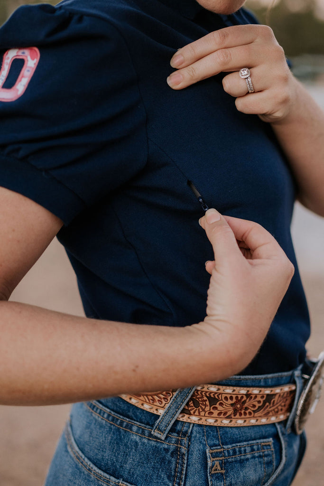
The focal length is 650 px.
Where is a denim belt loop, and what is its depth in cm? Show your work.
Location: (297, 397)
Opposite edges: (289, 433), (301, 364)
Apparent span = sqrt((301 - 289)^2 + (433 - 364)^2) = 70 px
Physical span ≈ 6.3 cm
Depth = focal length * physical span / apparent span = 650 * 6.3 / 70 = 58.5 cm
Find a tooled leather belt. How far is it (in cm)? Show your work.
Location: (224, 404)
Opposite edges: (119, 396), (291, 406)
Apparent span = sqrt((291 - 119)^2 + (406 - 396)^2) = 172 px
Physical span ≈ 14.3 cm
Depth = focal length * physical span / apparent span = 650 * 14.3 / 172 = 54.0 cm
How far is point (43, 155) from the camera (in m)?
0.454
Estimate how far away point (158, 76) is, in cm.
49.5
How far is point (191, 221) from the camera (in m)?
0.524
